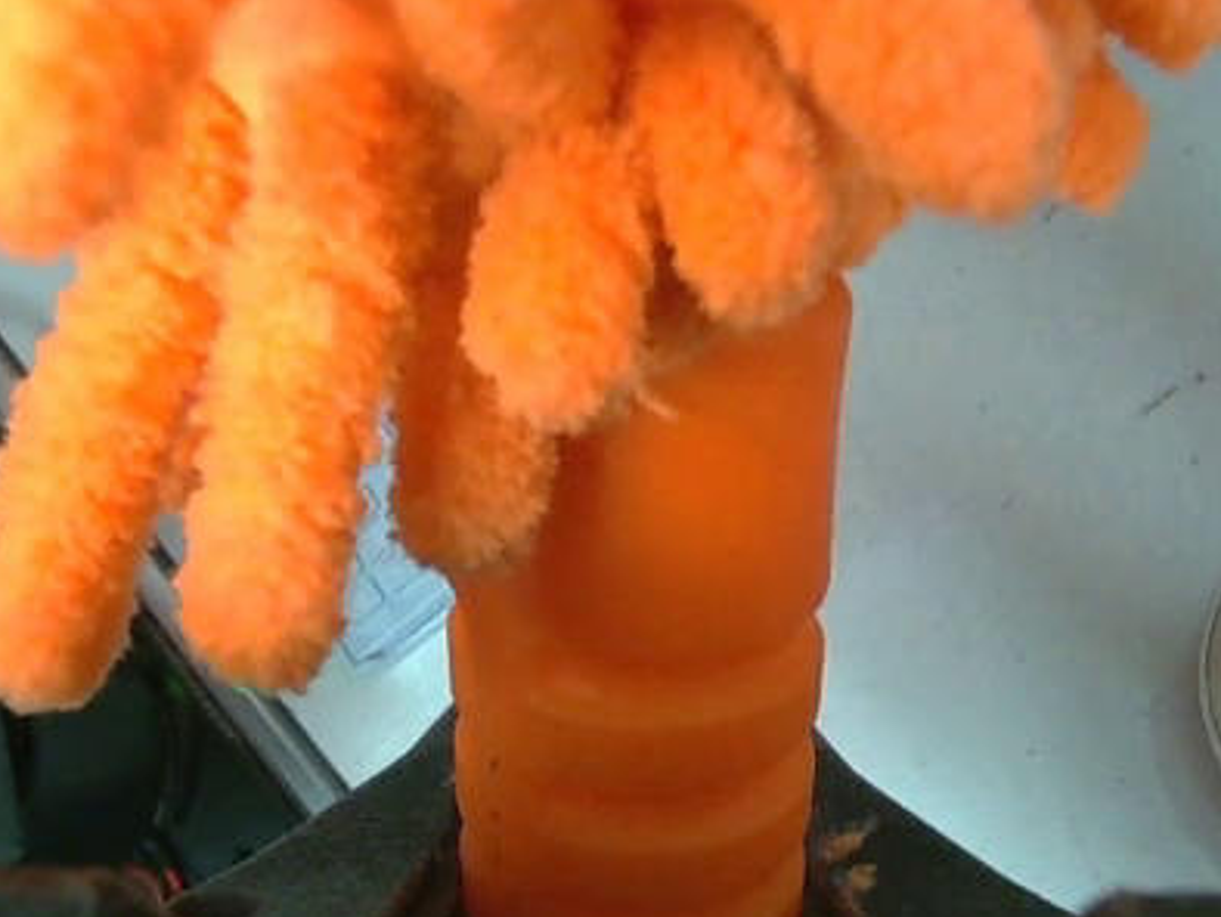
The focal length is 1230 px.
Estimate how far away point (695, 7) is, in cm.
5.7
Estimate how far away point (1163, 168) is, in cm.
30.0
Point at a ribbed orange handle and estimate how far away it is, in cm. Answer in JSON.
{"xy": [636, 670], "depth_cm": 7.5}
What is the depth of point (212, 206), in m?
0.063
